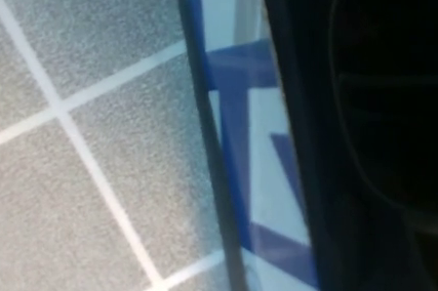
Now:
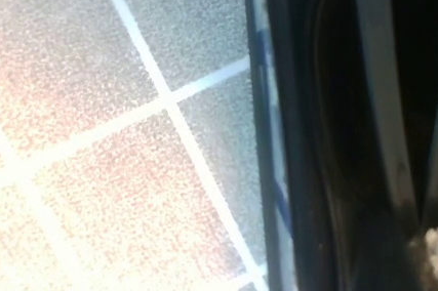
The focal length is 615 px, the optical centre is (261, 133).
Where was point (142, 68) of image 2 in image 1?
[29, 76]
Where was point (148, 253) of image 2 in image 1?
[44, 272]
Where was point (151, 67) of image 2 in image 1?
[39, 74]
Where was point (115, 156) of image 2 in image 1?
[4, 170]
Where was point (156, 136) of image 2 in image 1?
[48, 148]
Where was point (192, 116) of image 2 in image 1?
[86, 125]
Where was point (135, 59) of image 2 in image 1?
[22, 67]
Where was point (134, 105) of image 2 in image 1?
[23, 115]
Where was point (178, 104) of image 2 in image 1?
[71, 112]
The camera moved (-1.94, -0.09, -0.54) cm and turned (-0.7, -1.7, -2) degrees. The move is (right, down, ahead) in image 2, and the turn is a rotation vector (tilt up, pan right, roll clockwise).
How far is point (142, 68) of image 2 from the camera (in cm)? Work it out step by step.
Same point in image 1: (29, 76)
Lens distortion: small
Corrected for the turn = (29, 76) rotated by (0.7, 1.7, 2) degrees = (52, 61)
Shift in x = 52 - 142 = -90 px
Pixels from centre = 52 - 261 = -209 px
Depth = (focal length * move right - pixels from centre * move ahead) / shift = (615 * (-1.94) - (-209) * (-0.54)) / (-90) = (-1193.1 - 112.86) / (-90) = -1305.96 / (-90) = 14.5 cm
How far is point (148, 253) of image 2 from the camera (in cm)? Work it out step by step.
Same point in image 1: (44, 272)
Lens distortion: small
Corrected for the turn = (44, 272) rotated by (0.7, 1.7, 2) degrees = (60, 256)
Shift in x = 60 - 148 = -88 px
Pixels from centre = 60 - 261 = -201 px
Depth = (focal length * move right - pixels from centre * move ahead) / shift = (615 * (-1.94) - (-201) * (-0.54)) / (-88) = (-1193.1 - 108.54) / (-88) = -1301.64 / (-88) = 14.8 cm
